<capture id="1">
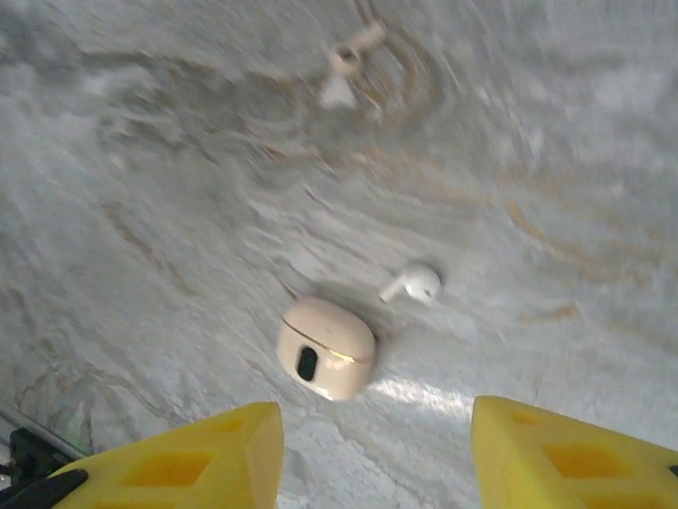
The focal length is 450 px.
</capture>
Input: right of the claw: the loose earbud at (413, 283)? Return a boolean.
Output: true
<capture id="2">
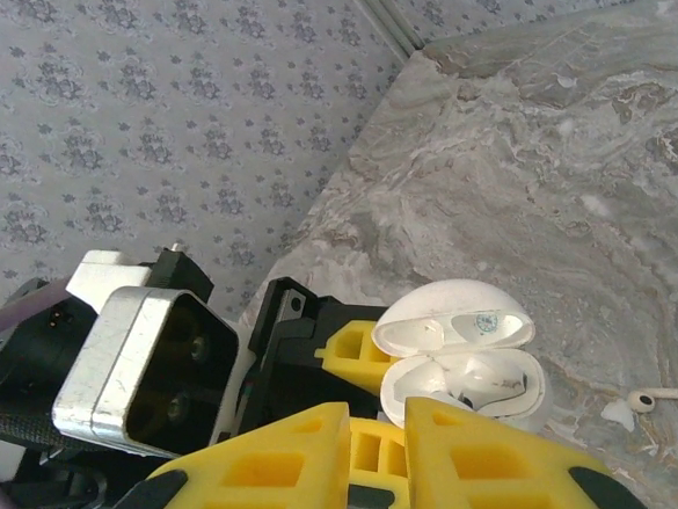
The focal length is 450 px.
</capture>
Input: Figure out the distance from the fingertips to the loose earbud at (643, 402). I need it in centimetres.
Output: 27.1
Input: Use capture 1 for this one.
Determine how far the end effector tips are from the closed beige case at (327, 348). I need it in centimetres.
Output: 12.8
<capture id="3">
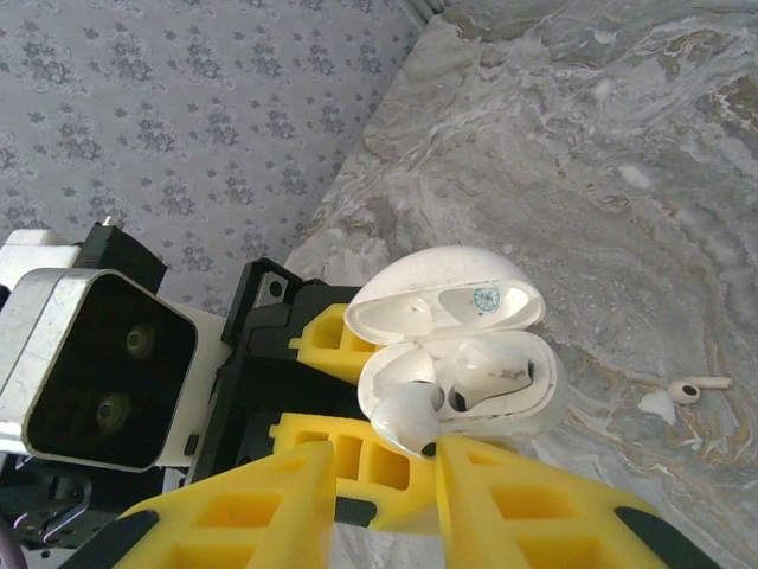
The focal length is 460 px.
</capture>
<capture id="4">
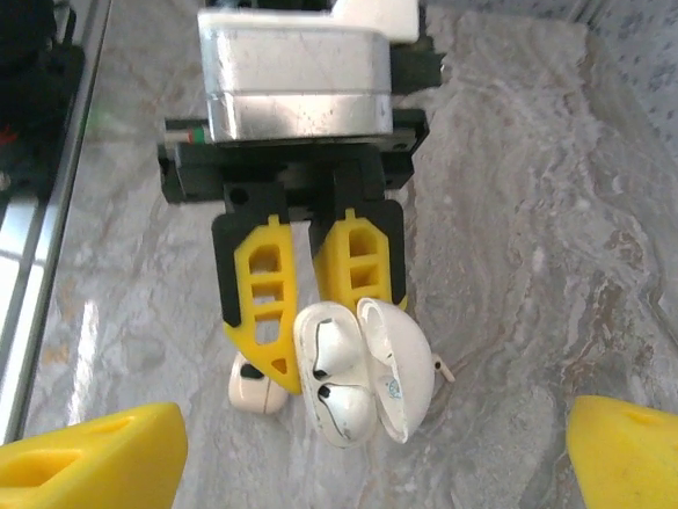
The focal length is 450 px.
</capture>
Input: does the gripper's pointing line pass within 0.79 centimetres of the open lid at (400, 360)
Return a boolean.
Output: false
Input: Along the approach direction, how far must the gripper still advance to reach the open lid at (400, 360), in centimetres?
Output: 4.2
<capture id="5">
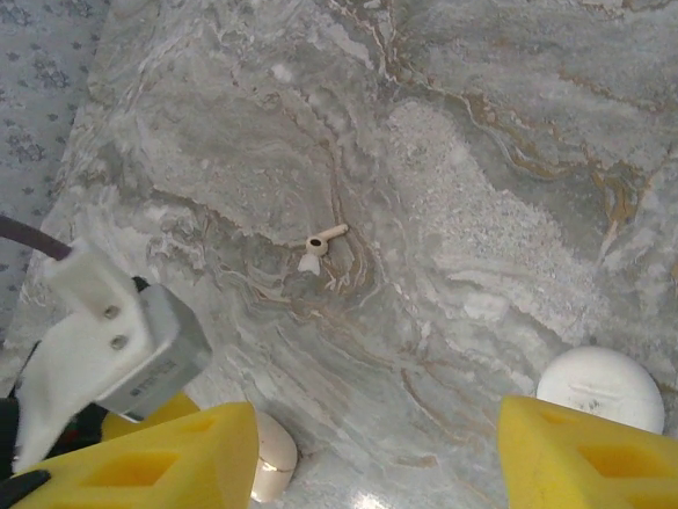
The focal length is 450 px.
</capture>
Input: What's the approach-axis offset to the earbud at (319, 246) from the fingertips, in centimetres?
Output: 20.8
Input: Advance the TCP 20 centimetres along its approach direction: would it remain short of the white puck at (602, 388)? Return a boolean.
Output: false
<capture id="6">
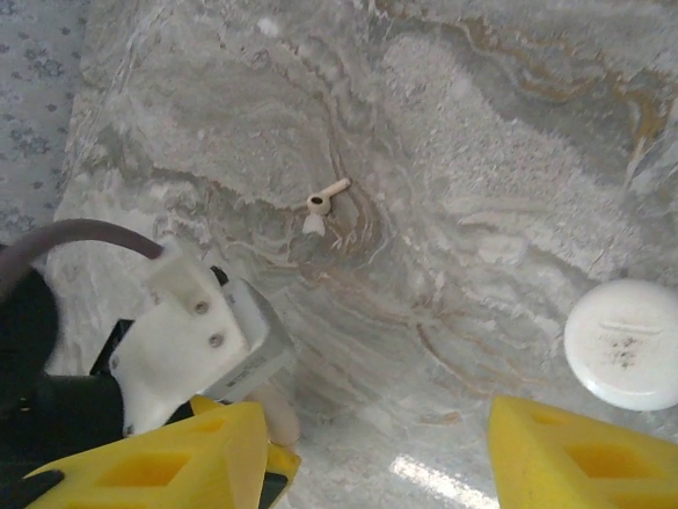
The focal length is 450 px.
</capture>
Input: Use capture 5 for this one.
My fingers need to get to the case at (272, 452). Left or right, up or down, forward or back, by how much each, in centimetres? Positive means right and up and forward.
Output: -6.2, -16.1, 13.0
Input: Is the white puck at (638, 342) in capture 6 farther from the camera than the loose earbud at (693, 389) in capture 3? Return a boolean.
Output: false
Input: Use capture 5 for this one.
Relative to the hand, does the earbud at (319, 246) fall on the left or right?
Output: left
